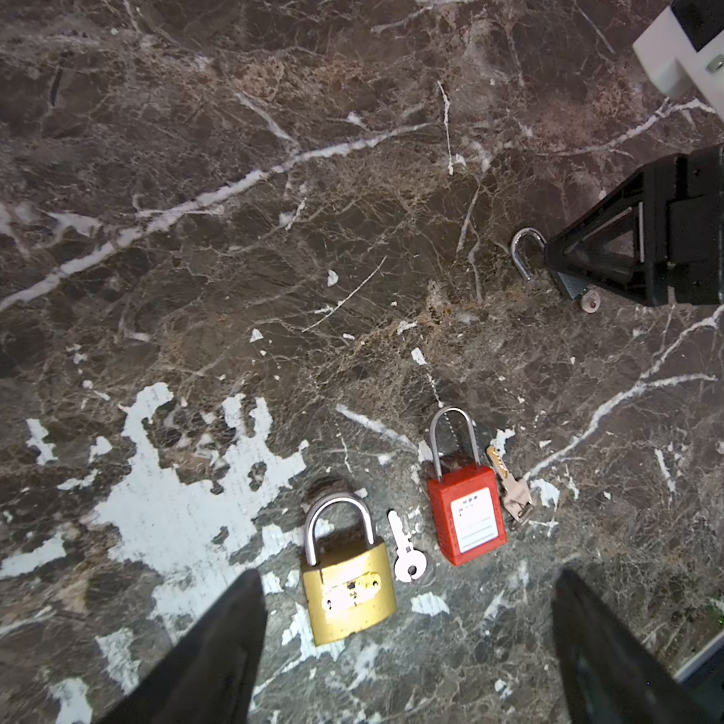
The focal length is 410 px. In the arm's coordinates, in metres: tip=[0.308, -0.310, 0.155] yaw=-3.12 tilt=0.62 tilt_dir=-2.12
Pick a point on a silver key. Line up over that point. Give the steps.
Silver key: pixel (406, 555)
Where the gripper would land: (307, 468)
Gap right in the picture ≈ 0.061 m
Gap up in the picture ≈ -0.054 m
Picture right, in the arm's axes = (cos(yaw), sin(yaw)) = (cos(-3.12), sin(-3.12)) = (-1.000, -0.022)
Picture up, in the arm's axes = (-sin(yaw), cos(yaw)) = (0.022, -1.000)
Move = gap right × picture right + gap up × picture up = 0.061 × (-1.000, -0.022) + (-0.054) × (0.022, -1.000) = (-0.062, 0.053) m
Target = tip + move = (0.308, -0.310) + (-0.062, 0.053) = (0.246, -0.257) m
Length of the move = √((-0.062)² + 0.053²) = 0.082 m
Lined up before the move (within 0.02 m)? 0.082 ≥ 0.02, so no
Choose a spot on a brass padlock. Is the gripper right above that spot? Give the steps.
Brass padlock: pixel (347, 589)
Where the gripper would land: (307, 468)
Gap right in the picture ≈ 0.020 m
Gap up in the picture ≈ -0.059 m
Picture right, in the arm's axes = (cos(yaw), sin(yaw)) = (cos(-3.12), sin(-3.12)) = (-1.000, -0.022)
Picture up, in the arm's axes = (-sin(yaw), cos(yaw)) = (0.022, -1.000)
Move = gap right × picture right + gap up × picture up = 0.020 × (-1.000, -0.022) + (-0.059) × (0.022, -1.000) = (-0.021, 0.059) m
Target = tip + move = (0.308, -0.310) + (-0.021, 0.059) = (0.287, -0.251) m
Length of the move = √((-0.021)² + 0.059²) = 0.063 m
Lined up (within 0.02 m)? 0.063 ≥ 0.02, so no
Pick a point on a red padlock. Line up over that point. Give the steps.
Red padlock: pixel (469, 520)
Where the gripper would land: (307, 468)
Gap right in the picture ≈ 0.092 m
Gap up in the picture ≈ -0.032 m
Picture right, in the arm's axes = (cos(yaw), sin(yaw)) = (cos(-3.12), sin(-3.12)) = (-1.000, -0.022)
Picture up, in the arm's axes = (-sin(yaw), cos(yaw)) = (0.022, -1.000)
Move = gap right × picture right + gap up × picture up = 0.092 × (-1.000, -0.022) + (-0.032) × (0.022, -1.000) = (-0.093, 0.030) m
Target = tip + move = (0.308, -0.310) + (-0.093, 0.030) = (0.215, -0.280) m
Length of the move = √((-0.093)² + 0.030²) = 0.098 m
Lined up before the move (within 0.02 m)? 0.098 ≥ 0.02, so no
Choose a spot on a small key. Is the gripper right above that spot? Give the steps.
Small key: pixel (589, 303)
Where the gripper would land: (307, 468)
Gap right in the picture ≈ 0.205 m
Gap up in the picture ≈ 0.100 m
Picture right, in the arm's axes = (cos(yaw), sin(yaw)) = (cos(-3.12), sin(-3.12)) = (-1.000, -0.022)
Picture up, in the arm's axes = (-sin(yaw), cos(yaw)) = (0.022, -1.000)
Move = gap right × picture right + gap up × picture up = 0.205 × (-1.000, -0.022) + 0.100 × (0.022, -1.000) = (-0.203, -0.105) m
Target = tip + move = (0.308, -0.310) + (-0.203, -0.105) = (0.105, -0.415) m
Length of the move = √((-0.203)² + (-0.105)²) = 0.229 m
Lined up (within 0.02 m)? 0.229 ≥ 0.02, so no
